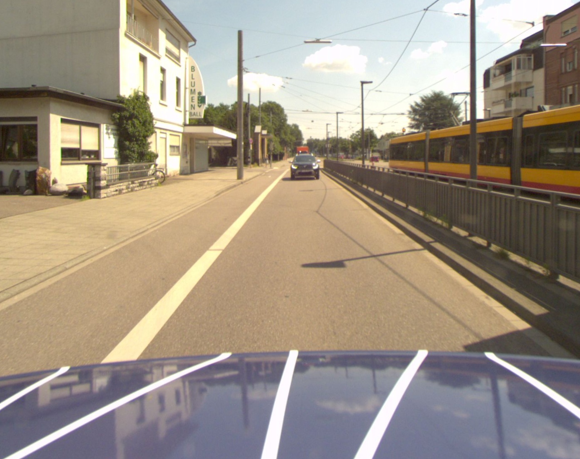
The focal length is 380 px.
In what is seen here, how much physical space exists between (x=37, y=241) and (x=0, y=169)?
7.60 meters

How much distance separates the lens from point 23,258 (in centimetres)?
646

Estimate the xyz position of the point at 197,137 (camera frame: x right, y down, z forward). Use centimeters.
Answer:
(-741, -735, 2980)

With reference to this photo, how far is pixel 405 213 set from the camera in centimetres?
976

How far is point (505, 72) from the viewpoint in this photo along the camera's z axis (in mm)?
40527

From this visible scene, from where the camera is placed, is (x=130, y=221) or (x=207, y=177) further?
(x=207, y=177)

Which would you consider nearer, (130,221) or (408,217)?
(408,217)

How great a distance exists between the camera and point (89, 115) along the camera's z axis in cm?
1446

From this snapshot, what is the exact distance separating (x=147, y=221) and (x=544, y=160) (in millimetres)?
13584

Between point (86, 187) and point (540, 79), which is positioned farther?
point (540, 79)

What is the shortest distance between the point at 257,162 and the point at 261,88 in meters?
17.3

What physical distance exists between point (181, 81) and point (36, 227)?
64.4 ft

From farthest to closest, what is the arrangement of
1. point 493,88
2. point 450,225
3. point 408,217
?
point 493,88 > point 408,217 > point 450,225

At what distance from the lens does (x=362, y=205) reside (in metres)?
12.0

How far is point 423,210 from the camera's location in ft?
27.7

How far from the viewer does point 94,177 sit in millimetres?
12096

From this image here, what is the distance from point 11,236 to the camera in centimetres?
774

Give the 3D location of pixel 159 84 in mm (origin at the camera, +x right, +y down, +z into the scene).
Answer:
(-7635, -8384, 21176)

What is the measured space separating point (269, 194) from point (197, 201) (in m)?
3.45

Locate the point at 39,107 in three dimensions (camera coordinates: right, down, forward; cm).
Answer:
(-826, -399, 1214)

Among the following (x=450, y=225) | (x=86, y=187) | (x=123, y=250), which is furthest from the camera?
(x=86, y=187)

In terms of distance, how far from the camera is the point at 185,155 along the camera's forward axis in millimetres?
26586

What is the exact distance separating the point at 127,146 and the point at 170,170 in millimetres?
6808
